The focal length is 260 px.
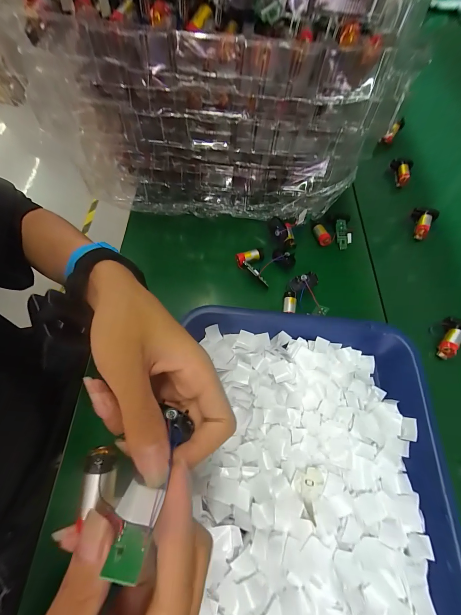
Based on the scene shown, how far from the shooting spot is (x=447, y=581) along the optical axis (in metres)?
0.195

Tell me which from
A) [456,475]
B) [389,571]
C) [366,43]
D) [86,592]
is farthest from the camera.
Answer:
[456,475]

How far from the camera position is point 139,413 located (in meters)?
0.138

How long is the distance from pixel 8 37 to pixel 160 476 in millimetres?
319

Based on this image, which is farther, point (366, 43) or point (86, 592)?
point (366, 43)

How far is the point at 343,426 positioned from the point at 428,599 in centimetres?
12.8

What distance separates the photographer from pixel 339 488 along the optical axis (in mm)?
225

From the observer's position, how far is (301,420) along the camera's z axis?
249mm

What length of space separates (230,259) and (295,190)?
0.497 ft

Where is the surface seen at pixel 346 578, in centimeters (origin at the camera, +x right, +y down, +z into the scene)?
(9.0, 20.9, 20.0)

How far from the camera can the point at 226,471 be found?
0.226 meters

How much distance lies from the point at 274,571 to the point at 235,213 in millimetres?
374

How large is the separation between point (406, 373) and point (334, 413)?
0.086m

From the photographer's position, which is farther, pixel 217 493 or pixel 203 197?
pixel 203 197

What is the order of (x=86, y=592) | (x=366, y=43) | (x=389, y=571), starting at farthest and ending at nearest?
(x=389, y=571), (x=366, y=43), (x=86, y=592)

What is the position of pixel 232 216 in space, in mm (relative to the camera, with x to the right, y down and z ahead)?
(3, -130, 369)

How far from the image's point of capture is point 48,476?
275 millimetres

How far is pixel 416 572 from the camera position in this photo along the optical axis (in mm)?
206

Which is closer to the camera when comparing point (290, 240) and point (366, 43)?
point (366, 43)

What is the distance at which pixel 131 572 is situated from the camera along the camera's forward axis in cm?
10.1

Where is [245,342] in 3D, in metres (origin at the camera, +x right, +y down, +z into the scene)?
(0.016, 0.038, 0.276)

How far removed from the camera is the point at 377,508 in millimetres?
222

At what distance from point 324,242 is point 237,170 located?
0.148 metres
